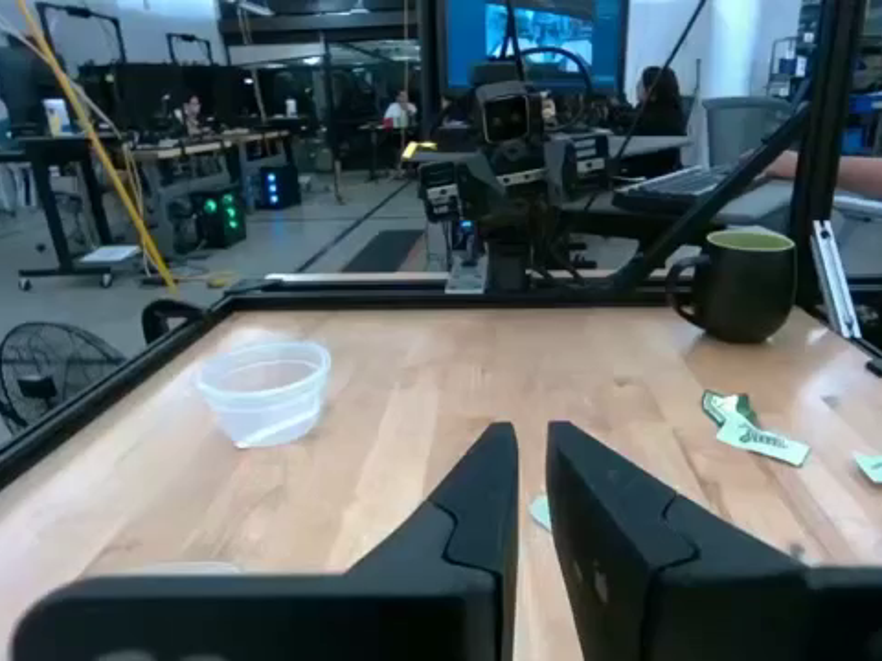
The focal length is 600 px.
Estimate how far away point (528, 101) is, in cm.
56.1
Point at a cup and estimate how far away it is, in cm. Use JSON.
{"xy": [746, 265], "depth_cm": 58.5}
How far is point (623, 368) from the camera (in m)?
0.57
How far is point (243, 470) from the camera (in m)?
0.43
